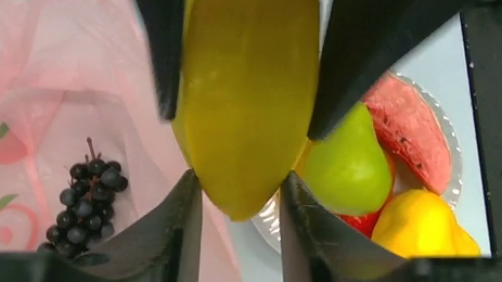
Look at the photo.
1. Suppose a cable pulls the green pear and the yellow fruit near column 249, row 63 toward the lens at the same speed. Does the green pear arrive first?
no
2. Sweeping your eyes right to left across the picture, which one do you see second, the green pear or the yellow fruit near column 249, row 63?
the yellow fruit
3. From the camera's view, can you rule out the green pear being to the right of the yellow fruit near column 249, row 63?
no
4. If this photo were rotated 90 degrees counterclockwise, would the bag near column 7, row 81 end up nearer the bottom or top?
bottom
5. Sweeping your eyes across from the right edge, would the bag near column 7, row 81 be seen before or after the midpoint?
after
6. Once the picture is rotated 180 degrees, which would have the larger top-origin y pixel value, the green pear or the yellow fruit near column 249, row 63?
the yellow fruit
